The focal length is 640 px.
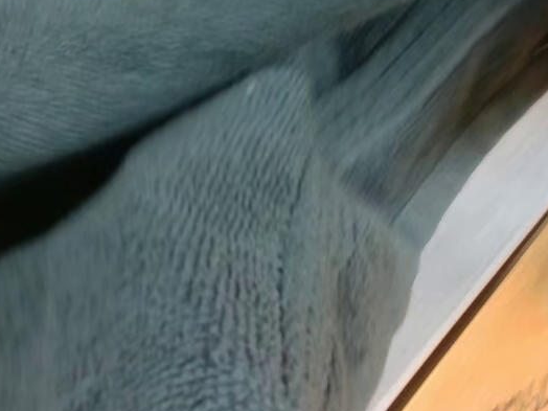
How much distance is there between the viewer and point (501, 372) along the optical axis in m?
0.33

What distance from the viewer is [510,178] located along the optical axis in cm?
34.0

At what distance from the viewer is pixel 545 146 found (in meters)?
0.36

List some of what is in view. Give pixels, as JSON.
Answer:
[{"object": "stretched towel", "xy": [214, 301]}]

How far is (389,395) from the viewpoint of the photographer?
11.22 inches

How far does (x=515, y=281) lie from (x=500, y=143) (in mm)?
75

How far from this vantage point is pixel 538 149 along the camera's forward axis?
14.00 inches

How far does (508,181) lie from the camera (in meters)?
0.34

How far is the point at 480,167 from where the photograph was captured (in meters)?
0.32

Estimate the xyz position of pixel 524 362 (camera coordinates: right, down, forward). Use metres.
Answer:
(0.134, 0.084, 0.342)

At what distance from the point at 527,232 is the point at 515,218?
0.051 ft

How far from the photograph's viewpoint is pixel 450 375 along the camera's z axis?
1.015ft

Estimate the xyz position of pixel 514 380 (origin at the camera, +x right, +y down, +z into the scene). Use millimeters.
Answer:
(126, 92, 336)

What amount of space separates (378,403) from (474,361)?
68 mm

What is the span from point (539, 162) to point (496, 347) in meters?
0.11
